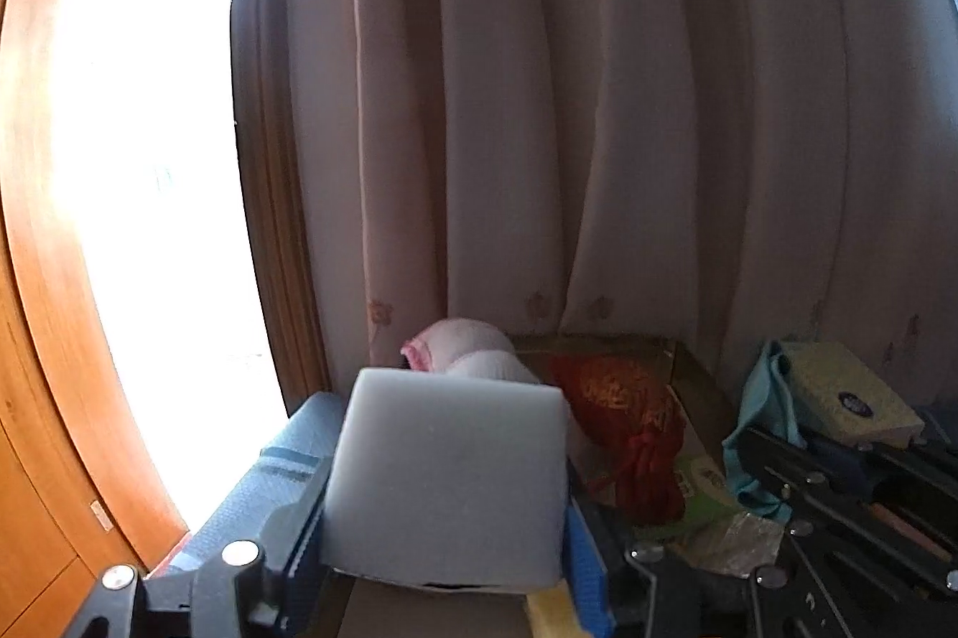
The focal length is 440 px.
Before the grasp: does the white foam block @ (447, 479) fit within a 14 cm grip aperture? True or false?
true
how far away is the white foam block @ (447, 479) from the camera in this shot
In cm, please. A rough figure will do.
about 10 cm
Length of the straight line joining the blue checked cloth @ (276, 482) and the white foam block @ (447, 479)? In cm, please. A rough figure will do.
about 21 cm
